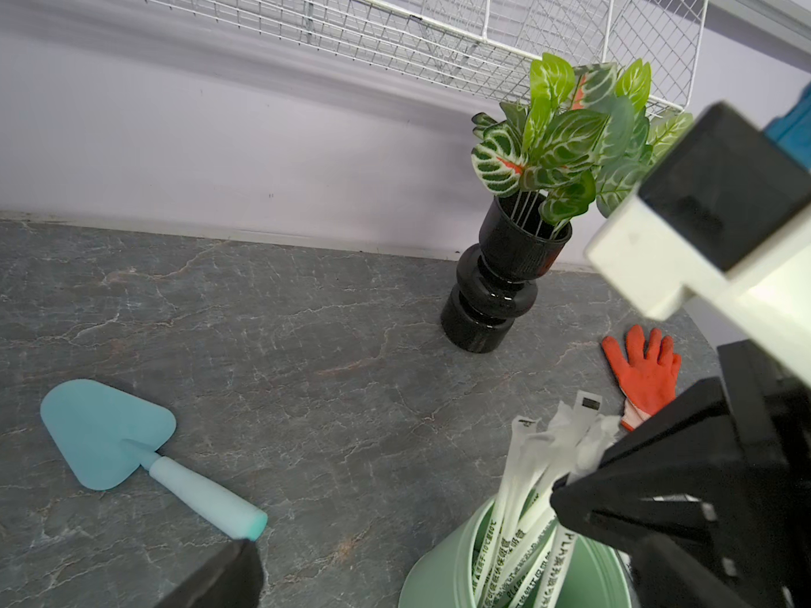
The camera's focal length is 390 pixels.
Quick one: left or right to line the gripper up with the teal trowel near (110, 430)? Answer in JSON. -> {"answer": "left"}
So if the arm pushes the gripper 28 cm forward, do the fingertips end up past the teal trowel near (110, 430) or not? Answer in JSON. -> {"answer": true}
